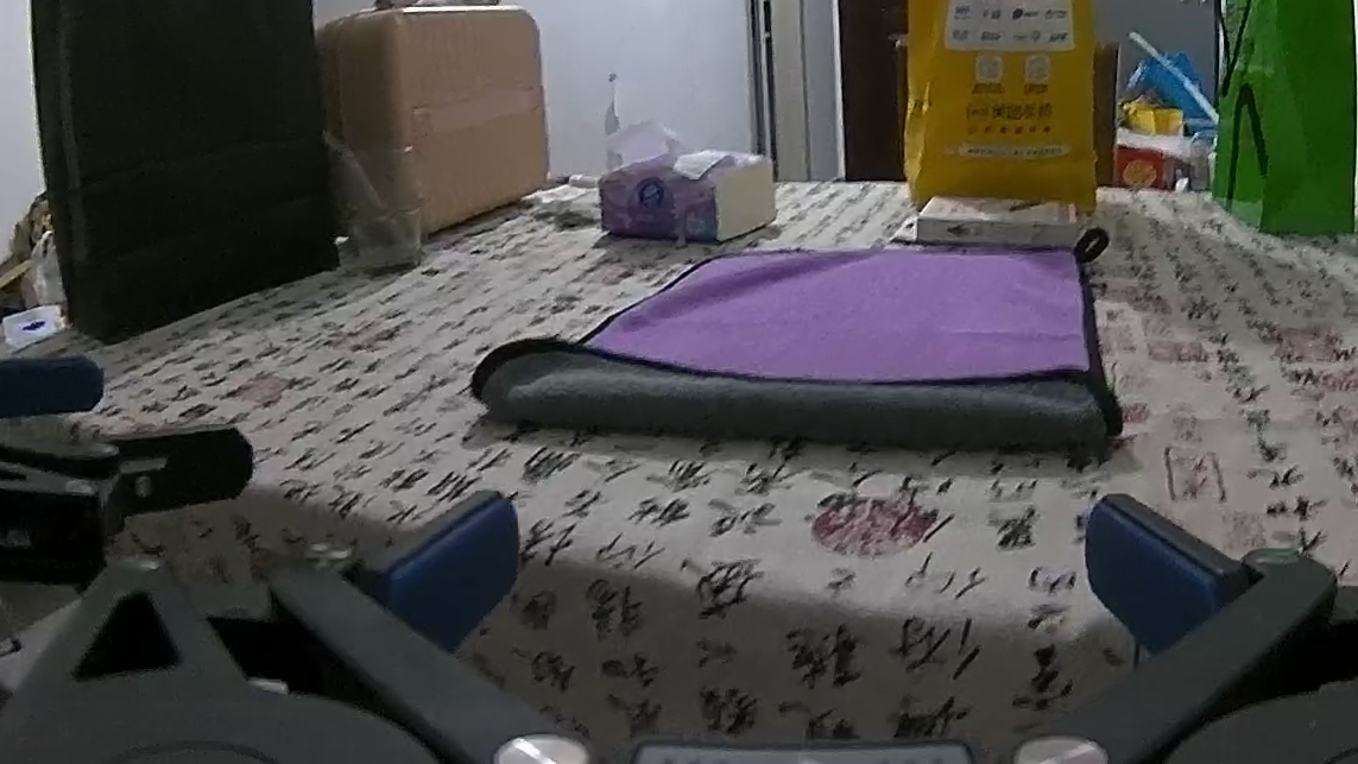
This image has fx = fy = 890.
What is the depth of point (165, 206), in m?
0.565
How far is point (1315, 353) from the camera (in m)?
0.430
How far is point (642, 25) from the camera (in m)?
3.097
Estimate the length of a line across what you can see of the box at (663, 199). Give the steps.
Actual span ≈ 16.0 cm
Opposite edges: (600, 203), (774, 193)
Apparent span = √((774 − 600)² + (203 − 193)²) = 174 px
